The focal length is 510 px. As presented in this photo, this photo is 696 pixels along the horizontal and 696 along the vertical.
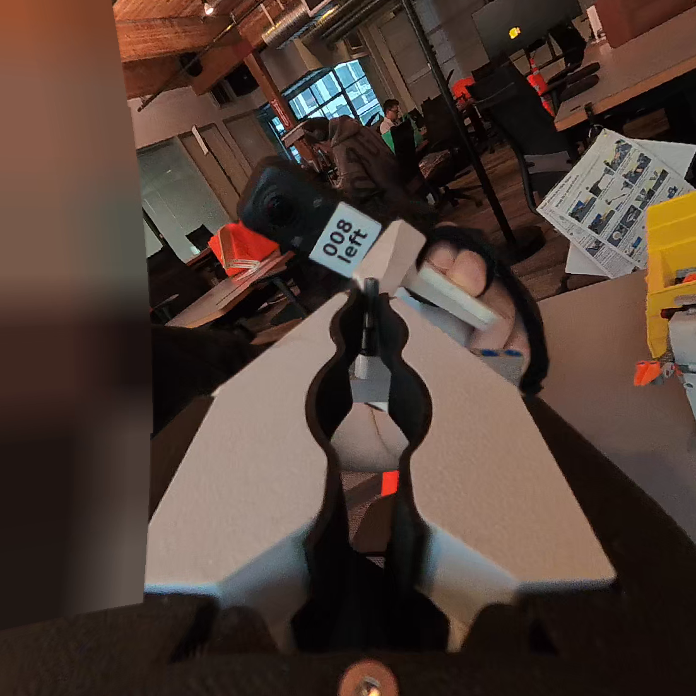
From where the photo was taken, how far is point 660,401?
1.492ft

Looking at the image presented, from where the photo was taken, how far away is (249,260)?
10.452ft

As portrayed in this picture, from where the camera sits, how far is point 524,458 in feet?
0.264

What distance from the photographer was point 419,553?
0.071 meters

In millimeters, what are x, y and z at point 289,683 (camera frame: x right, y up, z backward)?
(-5, -33, -52)

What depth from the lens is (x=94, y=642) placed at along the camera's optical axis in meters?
0.061

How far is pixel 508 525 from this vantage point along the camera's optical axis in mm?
70

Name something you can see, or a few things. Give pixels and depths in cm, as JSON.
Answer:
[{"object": "grey connector", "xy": [368, 380], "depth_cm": 16.0}]

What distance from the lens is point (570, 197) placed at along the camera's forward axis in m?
1.487

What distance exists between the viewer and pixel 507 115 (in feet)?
6.531
